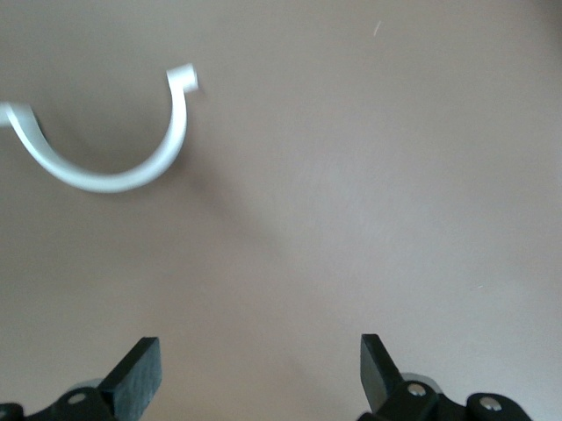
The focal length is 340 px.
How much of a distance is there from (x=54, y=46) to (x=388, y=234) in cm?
39.7

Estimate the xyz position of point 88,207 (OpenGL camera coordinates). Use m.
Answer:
(-0.208, 0.007, -0.360)

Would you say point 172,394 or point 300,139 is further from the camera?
point 172,394

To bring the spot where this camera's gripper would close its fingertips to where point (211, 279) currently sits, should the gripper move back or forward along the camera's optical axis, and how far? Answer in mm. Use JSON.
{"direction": "forward", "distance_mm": 221}

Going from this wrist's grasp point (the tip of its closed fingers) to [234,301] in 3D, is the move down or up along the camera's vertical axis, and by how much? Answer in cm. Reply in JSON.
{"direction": "down", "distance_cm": 3.8}

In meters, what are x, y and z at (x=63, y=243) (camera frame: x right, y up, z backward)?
(-0.238, -0.031, -0.365)

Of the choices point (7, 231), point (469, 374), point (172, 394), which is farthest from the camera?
point (469, 374)

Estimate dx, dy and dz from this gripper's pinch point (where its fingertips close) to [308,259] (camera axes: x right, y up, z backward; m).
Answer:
(0.039, 0.011, -0.225)

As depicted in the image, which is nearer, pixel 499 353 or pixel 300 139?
pixel 300 139

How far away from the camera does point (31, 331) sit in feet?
1.248

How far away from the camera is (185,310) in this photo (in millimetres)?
390

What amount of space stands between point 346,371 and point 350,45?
1.238 feet

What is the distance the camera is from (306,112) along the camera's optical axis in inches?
14.15

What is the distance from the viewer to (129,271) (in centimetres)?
37.6

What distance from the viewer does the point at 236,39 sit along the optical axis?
34.1cm

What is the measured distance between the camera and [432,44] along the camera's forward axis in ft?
1.168

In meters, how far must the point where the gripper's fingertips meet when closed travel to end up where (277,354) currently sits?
0.267

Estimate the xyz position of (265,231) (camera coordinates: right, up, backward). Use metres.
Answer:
(-0.020, -0.020, -0.380)

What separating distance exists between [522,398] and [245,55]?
0.551 metres

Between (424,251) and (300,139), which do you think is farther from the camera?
(424,251)

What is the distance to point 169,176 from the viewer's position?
361mm

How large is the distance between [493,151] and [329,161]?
18.9 centimetres

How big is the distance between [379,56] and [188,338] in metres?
0.378

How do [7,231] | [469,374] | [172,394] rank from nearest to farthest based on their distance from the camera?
[7,231], [172,394], [469,374]

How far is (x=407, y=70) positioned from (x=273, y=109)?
0.148m

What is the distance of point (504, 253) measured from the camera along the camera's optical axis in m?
0.408

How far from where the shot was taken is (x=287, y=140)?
0.363 metres
